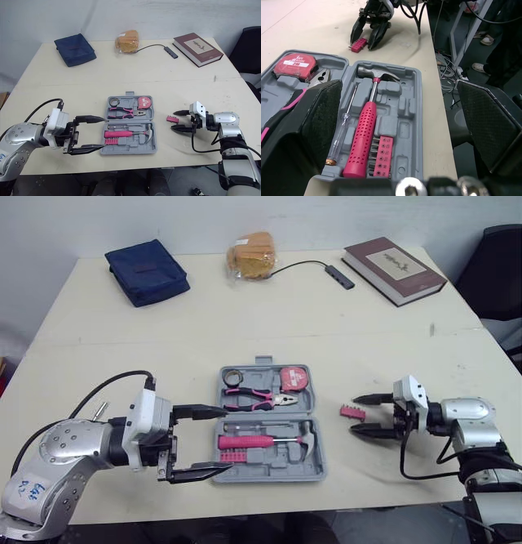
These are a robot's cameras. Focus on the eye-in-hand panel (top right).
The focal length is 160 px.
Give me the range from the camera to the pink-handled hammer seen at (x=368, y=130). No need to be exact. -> About 20 cm.
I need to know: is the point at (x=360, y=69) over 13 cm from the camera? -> Yes
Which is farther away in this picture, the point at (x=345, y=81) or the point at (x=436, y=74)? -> That's the point at (x=436, y=74).
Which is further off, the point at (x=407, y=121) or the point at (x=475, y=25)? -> The point at (x=475, y=25), I'd say.
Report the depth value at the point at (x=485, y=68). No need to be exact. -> Close to 125 cm.
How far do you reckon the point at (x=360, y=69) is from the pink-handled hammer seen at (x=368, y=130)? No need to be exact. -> Around 12 cm, point to point.
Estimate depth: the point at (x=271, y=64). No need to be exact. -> 26 cm or so.
